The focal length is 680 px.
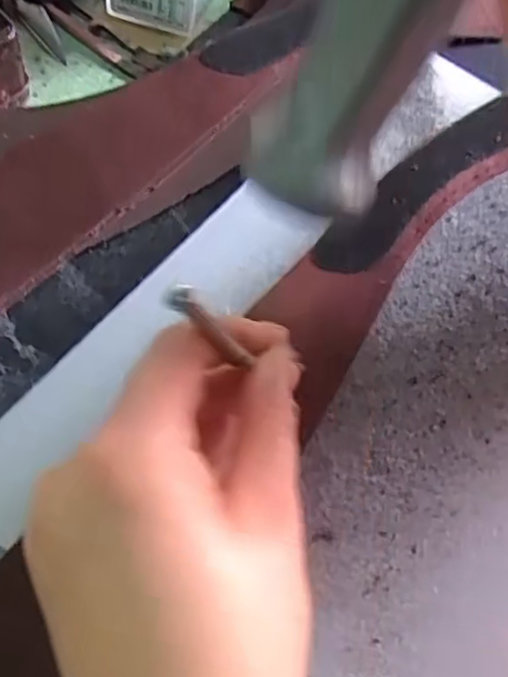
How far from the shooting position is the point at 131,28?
397 mm

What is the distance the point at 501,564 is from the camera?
0.238 meters

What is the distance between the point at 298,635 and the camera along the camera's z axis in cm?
16.6

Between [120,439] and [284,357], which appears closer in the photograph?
[120,439]

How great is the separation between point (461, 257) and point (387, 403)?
0.077 meters

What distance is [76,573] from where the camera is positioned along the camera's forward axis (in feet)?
0.535

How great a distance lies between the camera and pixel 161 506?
160mm

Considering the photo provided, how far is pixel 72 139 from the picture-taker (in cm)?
31.8

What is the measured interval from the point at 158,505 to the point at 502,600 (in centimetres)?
13.7

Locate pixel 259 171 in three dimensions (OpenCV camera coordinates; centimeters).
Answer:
(0.1, -3.5, 14.3)

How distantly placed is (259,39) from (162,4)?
0.072 metres

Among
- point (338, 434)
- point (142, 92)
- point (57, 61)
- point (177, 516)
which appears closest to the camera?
point (177, 516)

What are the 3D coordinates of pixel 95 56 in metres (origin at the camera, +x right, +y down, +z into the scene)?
(-0.092, -0.163, 0.388)

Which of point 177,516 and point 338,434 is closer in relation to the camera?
point 177,516

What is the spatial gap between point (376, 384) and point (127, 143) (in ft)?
0.541

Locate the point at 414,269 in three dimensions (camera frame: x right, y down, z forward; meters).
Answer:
(0.066, -0.028, 0.286)

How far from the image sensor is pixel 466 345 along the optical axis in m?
0.273

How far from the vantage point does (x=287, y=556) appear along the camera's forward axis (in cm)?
17.5

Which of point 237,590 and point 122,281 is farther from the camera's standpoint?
point 122,281

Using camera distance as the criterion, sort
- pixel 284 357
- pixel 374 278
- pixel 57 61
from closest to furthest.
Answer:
pixel 284 357
pixel 374 278
pixel 57 61

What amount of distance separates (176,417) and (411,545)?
0.109 metres

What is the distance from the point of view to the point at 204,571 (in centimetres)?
15.8
